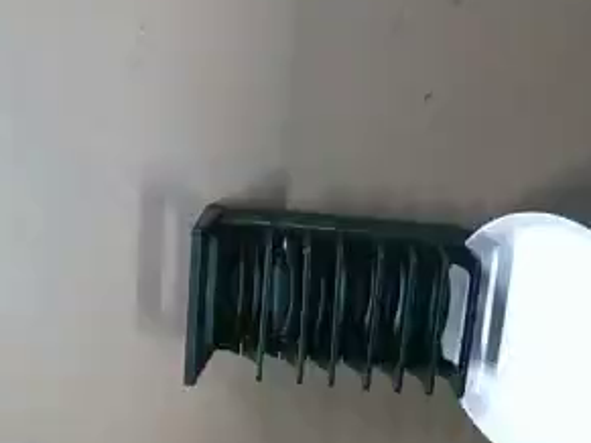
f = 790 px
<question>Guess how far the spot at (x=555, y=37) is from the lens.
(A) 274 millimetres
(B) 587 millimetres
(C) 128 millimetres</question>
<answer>B</answer>
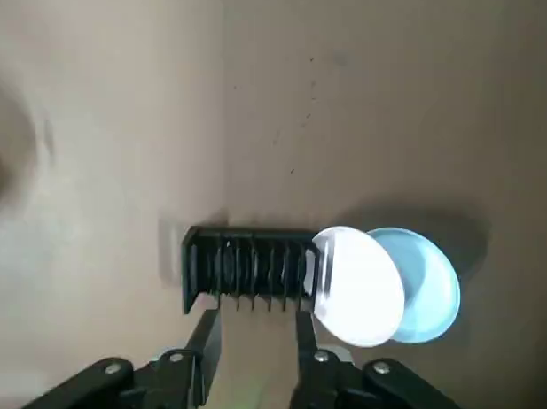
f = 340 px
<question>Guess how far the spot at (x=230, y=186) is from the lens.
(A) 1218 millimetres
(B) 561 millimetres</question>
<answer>B</answer>
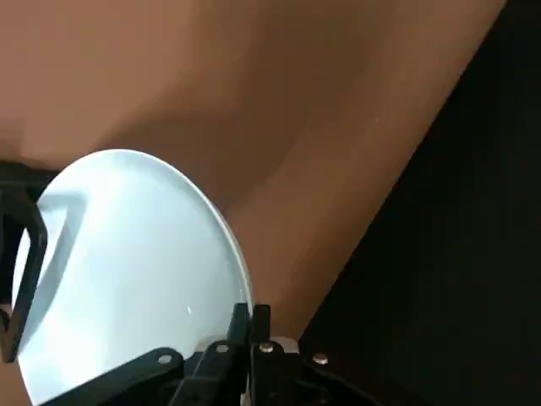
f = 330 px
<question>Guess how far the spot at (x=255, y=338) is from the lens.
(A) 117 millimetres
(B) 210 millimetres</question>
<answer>A</answer>
